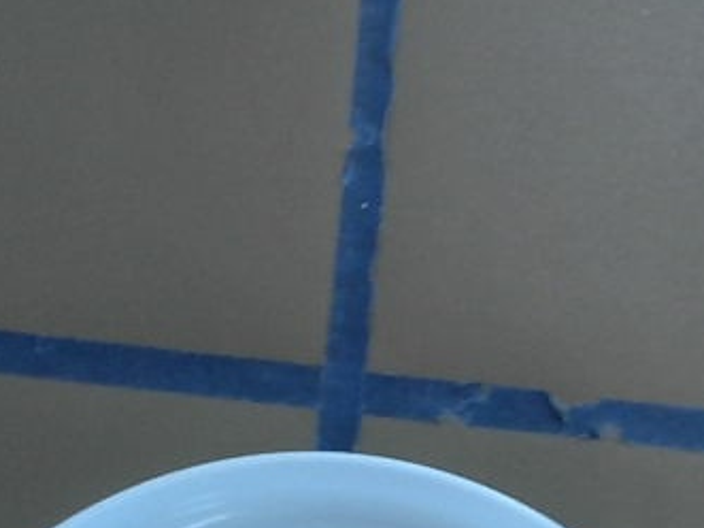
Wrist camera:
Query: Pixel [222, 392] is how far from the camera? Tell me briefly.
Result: 23.1 cm or so.
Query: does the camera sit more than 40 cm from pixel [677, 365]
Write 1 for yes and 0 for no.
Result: 0
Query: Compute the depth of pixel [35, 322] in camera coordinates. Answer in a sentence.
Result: The camera is 23.6 cm from pixel [35, 322].
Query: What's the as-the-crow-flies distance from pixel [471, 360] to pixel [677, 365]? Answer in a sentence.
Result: It comes to 4.8 cm.
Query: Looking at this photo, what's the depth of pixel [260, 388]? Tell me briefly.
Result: 23.1 cm.
